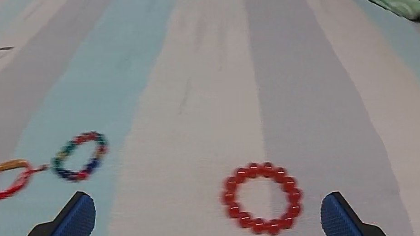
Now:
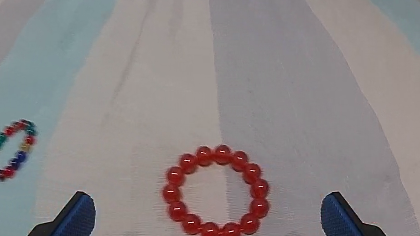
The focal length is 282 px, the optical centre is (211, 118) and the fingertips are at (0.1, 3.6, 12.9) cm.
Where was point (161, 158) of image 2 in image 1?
[220, 170]
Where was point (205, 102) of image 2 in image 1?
[252, 128]
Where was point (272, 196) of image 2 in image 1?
[304, 201]
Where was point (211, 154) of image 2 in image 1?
[259, 169]
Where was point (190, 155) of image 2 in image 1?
[242, 168]
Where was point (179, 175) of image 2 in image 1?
[235, 183]
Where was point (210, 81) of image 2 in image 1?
[255, 111]
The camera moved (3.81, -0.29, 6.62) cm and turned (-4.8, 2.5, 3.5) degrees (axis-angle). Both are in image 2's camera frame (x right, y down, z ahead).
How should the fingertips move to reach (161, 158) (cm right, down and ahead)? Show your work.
Match in image 1: (220, 170)
Lens distortion: small
Corrected for the turn = (220, 170) rotated by (4.8, -2.5, -3.5) degrees = (210, 146)
Shift in x = 210 − 161 = 49 px
Pixels from centre = 210 − 211 = -1 px
Depth = (focal length × move right − pixels from centre × move ahead) ÷ shift = (282 × 3.81 − (-1) × 6.62) ÷ 49 = (1074.42 − (-6.62)) ÷ 49 = 1081.04 ÷ 49 = 22.1 cm
Right of the camera = (x − centre x) × depth ÷ focal length = (161 − 211) × 22.1 ÷ 282 = -3.9 cm
Down from the camera = (y − centre y) × depth ÷ focal length = (158 − 118) × 22.1 ÷ 282 = 3.1 cm
Offset = (right, down, depth) − fingertips = (-3.9, 3.1, 22.1) − (0.1, 3.6, 12.9) = (-4.0, -0.5, 9.2) cm
Between the fingers? no
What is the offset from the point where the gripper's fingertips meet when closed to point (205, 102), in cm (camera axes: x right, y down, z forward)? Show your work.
Match in image 1: (252, 128)
Lens distortion: small
Corrected for the turn = (252, 128) rotated by (4.8, -2.5, -3.5) degrees = (239, 102)
Shift in x = 239 − 205 = 34 px
Pixels from centre = 239 − 211 = 28 px
Depth = (focal length × move right − pixels from centre × move ahead) ÷ shift = (282 × 3.81 − 28 × 6.62) ÷ 34 = (1074.42 − 185.36) ÷ 34 = 889.06 ÷ 34 = 26.1 cm
Right of the camera = (x − centre x) × depth ÷ focal length = (205 − 211) × 26.1 ÷ 282 = -0.6 cm
Down from the camera = (y − centre y) × depth ÷ focal length = (102 − 118) × 26.1 ÷ 282 = -1.5 cm
Offset = (right, down, depth) − fingertips = (-0.6, -1.5, 26.1) − (0.1, 3.6, 12.9) = (-0.7, -5.1, 13.2) cm
Between the fingers? no
